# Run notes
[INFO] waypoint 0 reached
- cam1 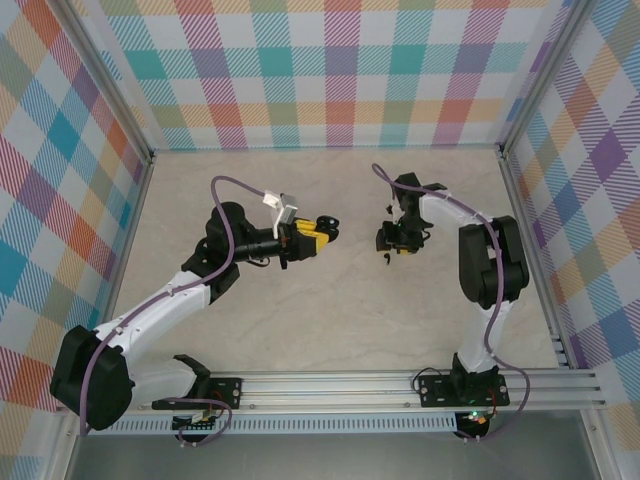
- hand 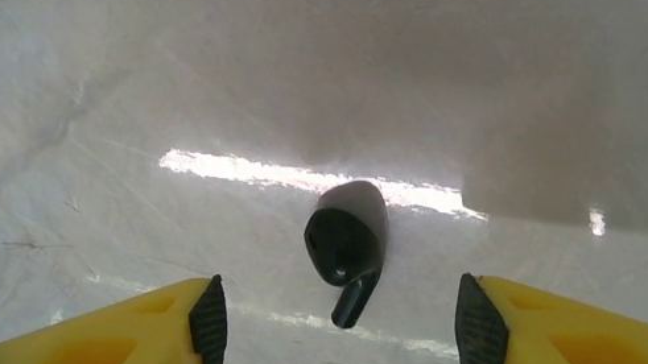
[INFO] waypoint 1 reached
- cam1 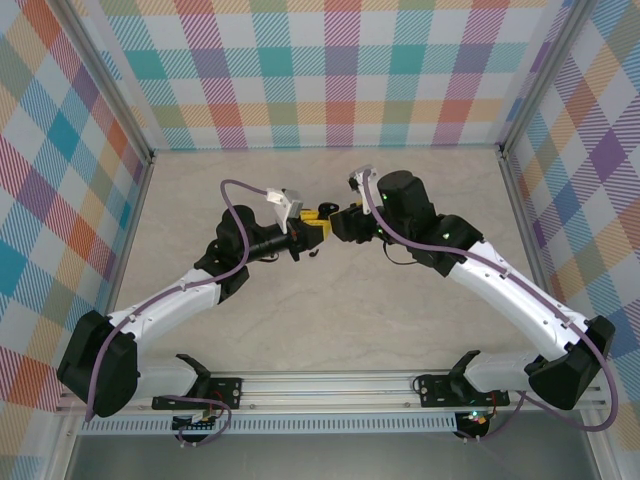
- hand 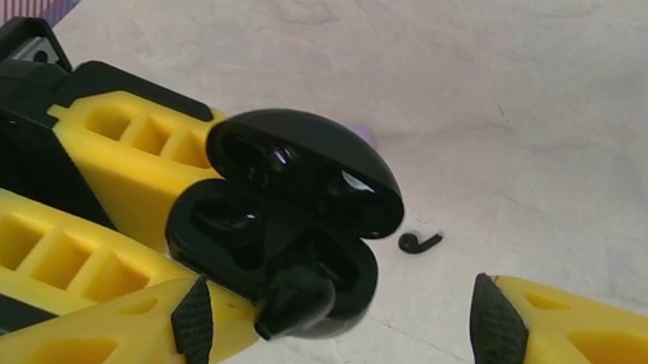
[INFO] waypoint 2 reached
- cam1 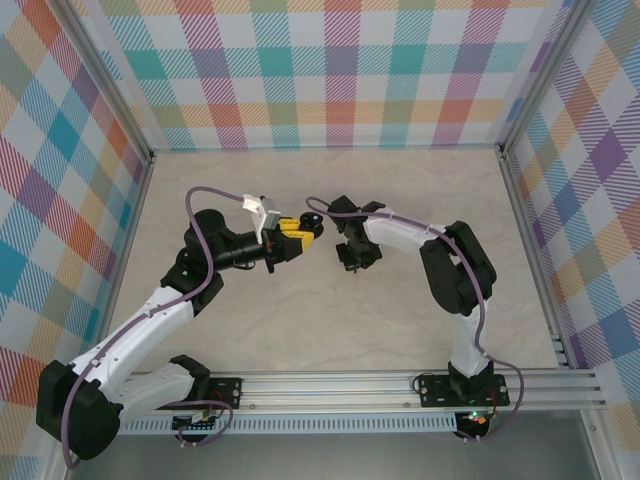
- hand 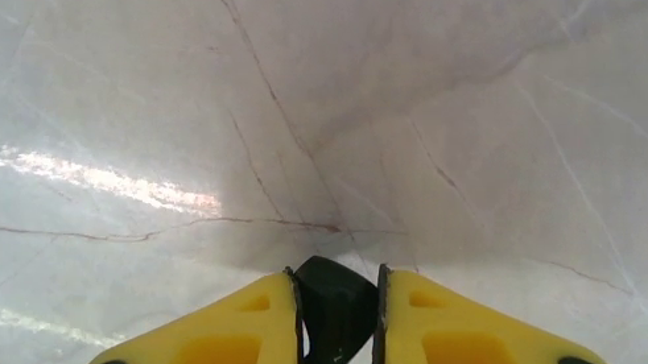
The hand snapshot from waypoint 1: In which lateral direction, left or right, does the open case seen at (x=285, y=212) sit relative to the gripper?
left

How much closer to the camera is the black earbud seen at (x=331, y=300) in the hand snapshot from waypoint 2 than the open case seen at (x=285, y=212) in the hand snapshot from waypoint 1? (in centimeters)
3.0

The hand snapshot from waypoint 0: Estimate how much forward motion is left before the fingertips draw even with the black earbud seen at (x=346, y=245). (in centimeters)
1.6

